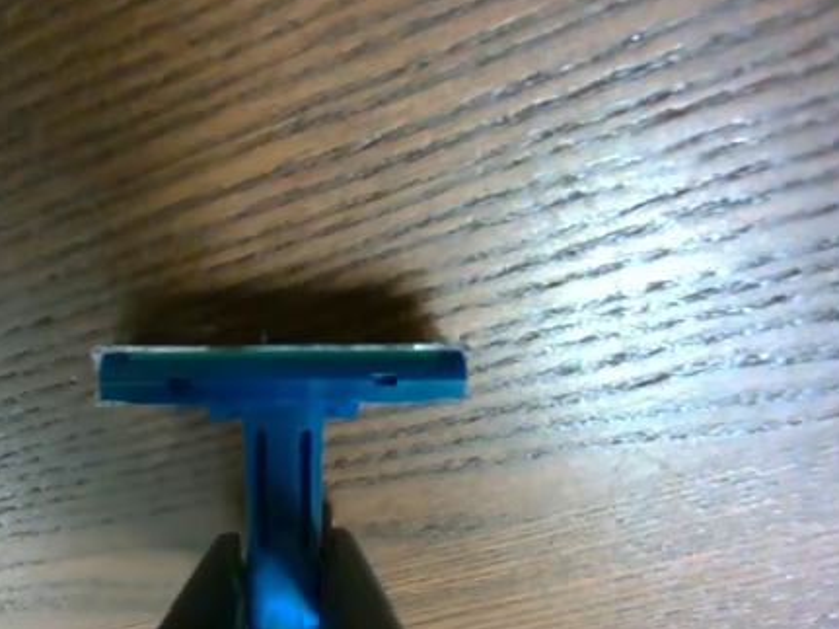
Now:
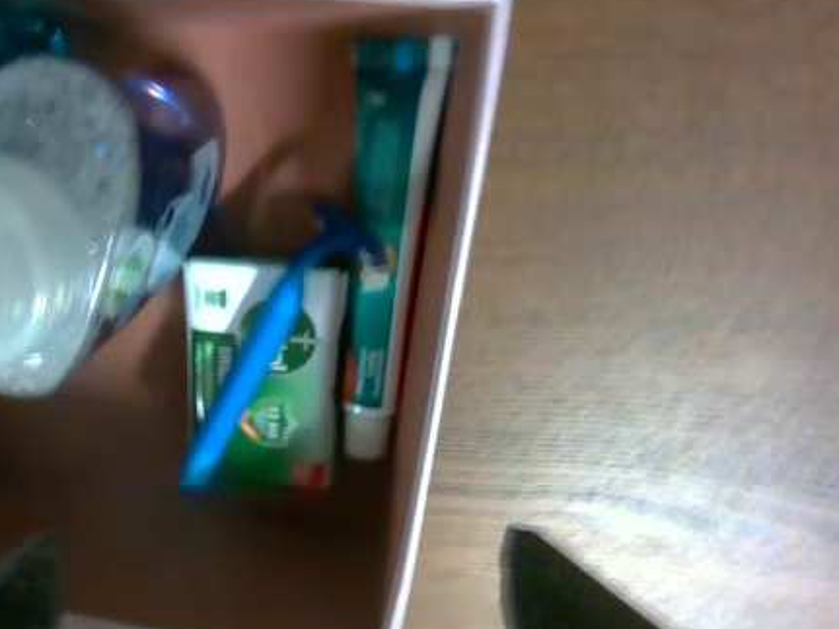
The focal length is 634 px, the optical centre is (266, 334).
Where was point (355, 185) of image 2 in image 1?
out of view
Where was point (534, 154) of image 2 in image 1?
out of view
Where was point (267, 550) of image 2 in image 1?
out of view
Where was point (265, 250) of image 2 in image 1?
out of view
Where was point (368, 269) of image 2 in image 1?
out of view
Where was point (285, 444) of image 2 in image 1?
out of view
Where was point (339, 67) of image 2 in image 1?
out of view
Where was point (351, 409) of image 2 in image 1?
out of view
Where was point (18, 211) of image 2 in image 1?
out of view
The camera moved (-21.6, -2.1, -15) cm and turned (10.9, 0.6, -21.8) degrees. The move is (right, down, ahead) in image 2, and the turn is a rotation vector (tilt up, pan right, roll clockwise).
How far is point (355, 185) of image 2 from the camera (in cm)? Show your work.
Same point in image 1: out of view, so can't triangulate
Depth by eye ≈ 21.8 cm
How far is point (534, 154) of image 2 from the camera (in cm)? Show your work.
Same point in image 1: out of view, so can't triangulate
Depth by eye ≈ 21.5 cm
